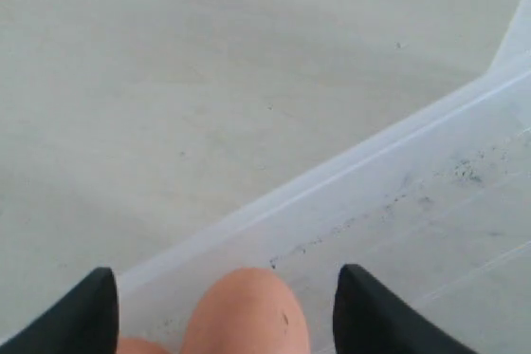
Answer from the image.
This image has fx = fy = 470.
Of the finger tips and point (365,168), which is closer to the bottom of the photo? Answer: The finger tips are closer to the bottom edge than point (365,168).
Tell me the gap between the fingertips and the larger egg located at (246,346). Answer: Looks like 0.028 metres.
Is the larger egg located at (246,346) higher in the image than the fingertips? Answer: No.
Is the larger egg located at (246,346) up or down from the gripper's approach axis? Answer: Move down.
